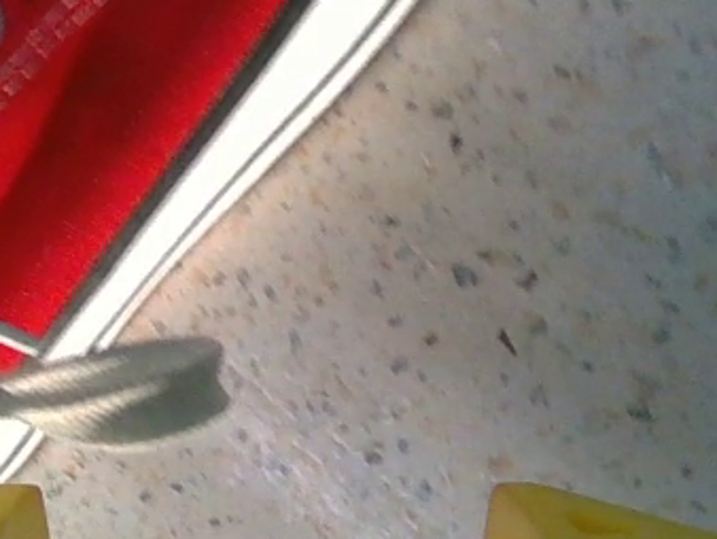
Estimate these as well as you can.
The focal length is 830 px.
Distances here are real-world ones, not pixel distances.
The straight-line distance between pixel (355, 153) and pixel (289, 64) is 2.6 cm.
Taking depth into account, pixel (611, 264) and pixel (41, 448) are 12.1 cm apart.
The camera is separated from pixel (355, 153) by 14.1 cm.
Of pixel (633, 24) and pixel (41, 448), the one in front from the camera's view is pixel (633, 24).
